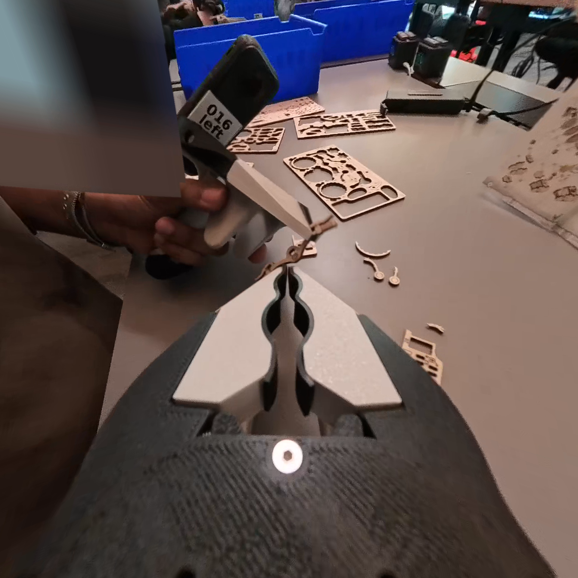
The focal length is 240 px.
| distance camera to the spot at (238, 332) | 86 mm |
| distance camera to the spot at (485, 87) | 495 mm |
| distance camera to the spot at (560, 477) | 134 mm |
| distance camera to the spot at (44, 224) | 233 mm |
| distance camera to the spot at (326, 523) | 41 mm |
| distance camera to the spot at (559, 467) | 136 mm |
